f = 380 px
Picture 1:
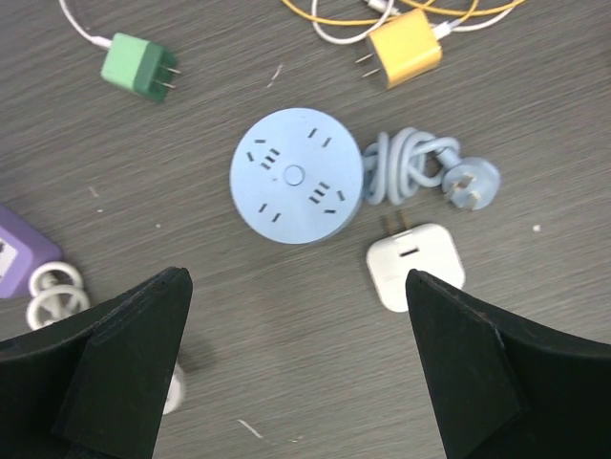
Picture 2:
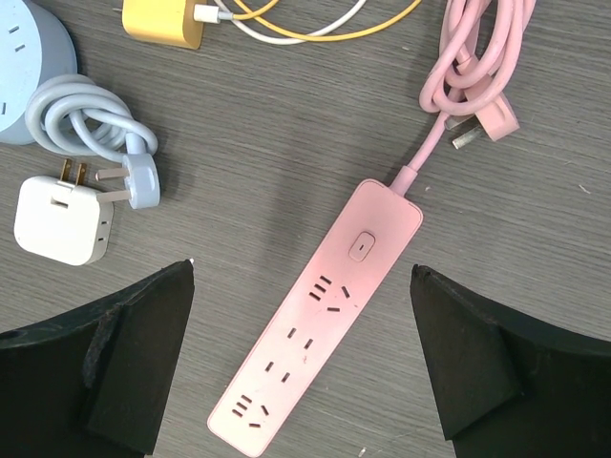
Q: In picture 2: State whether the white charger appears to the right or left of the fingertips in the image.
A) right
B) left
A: B
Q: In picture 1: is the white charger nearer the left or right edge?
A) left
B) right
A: B
